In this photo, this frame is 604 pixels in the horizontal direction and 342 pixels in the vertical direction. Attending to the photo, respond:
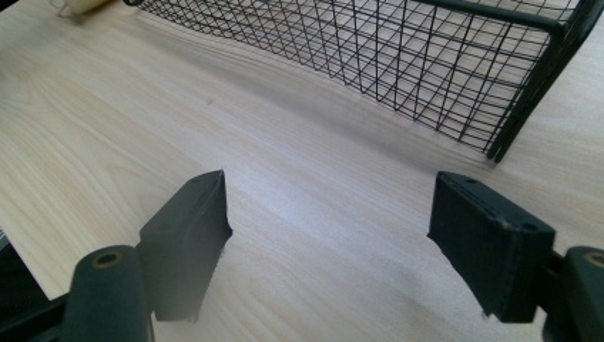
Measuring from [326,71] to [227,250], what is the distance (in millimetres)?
137

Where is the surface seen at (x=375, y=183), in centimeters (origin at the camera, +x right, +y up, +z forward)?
(3.9, -0.7, 16.5)

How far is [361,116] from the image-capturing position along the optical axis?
19.1 cm

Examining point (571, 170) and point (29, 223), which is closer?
point (571, 170)

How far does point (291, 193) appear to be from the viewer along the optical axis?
6.78 inches

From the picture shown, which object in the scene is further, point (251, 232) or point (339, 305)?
point (251, 232)

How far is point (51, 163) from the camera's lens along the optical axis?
225 mm

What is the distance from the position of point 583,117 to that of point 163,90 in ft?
0.896

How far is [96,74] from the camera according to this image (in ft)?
0.908

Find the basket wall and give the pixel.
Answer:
(428, 64)

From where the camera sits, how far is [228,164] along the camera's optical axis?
19.2cm

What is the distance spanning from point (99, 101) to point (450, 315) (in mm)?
286

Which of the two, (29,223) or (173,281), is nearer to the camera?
(173,281)

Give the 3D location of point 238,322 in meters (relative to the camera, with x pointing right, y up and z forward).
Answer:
(-0.029, -0.070, 0.142)

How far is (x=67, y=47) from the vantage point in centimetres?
31.5

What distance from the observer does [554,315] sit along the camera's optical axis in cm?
6.4

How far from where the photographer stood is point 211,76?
24.2 cm

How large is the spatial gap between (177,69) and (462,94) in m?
0.215
